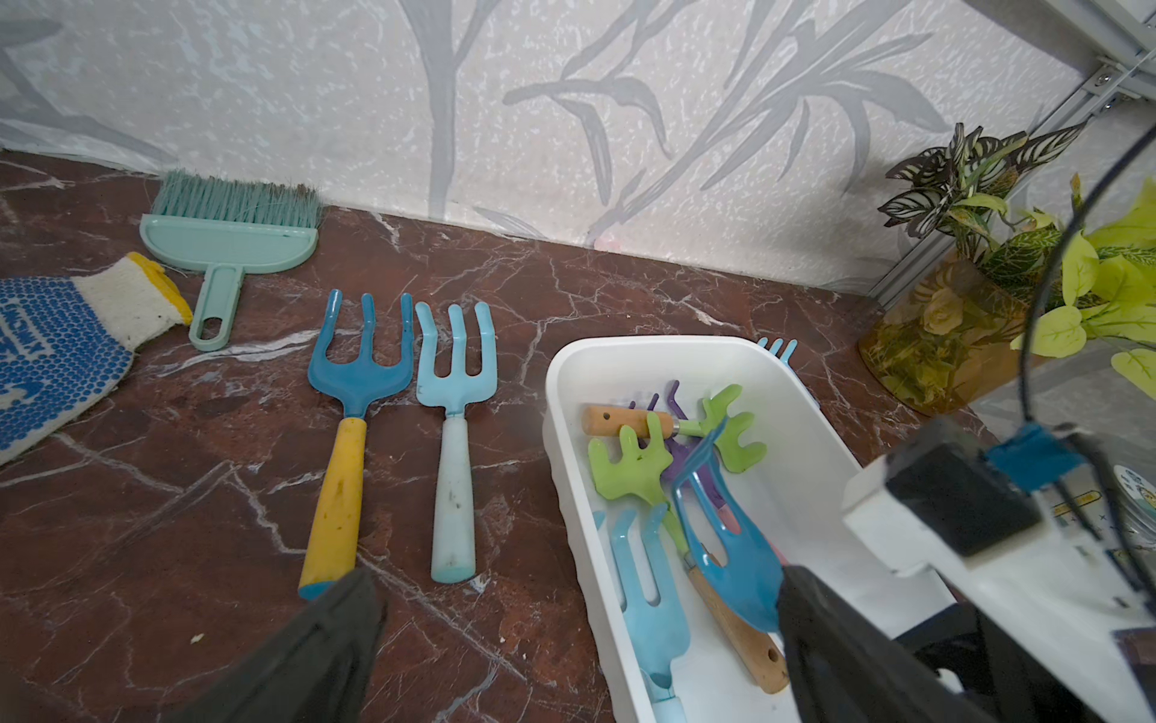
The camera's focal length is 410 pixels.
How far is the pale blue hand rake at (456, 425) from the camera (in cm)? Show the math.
Actual size ≈ 20.5 cm
Edges: (456, 305), (456, 582)
Size in the image = 582 − 305 = 277 px
Distance = focal length × actual size ÷ size in the image = 410 × 20.5 ÷ 277 = 30.3 cm
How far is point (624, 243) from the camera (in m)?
0.584
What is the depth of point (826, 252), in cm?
68.9
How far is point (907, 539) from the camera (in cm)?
13.9
